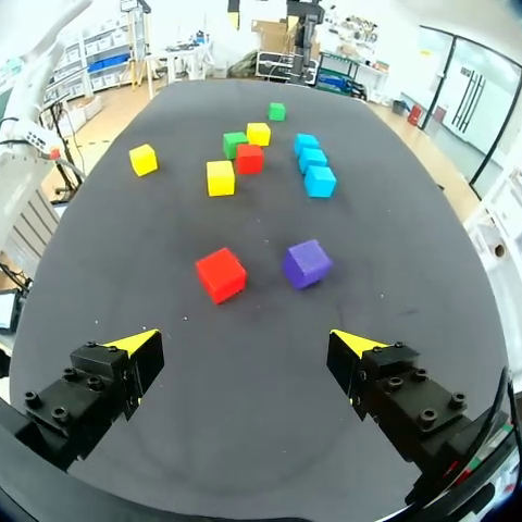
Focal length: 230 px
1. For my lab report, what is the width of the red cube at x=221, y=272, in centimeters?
Approximately 3.3 centimeters.
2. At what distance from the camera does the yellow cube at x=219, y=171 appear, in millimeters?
Approximately 248 millimeters.
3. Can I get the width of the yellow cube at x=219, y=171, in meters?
Approximately 0.031 meters.
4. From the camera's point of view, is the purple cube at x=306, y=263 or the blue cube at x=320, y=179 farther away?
The blue cube.
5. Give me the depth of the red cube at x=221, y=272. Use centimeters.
Approximately 17.6 centimeters.
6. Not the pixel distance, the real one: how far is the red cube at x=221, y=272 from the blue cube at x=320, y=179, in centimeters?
Approximately 17.0 centimeters.
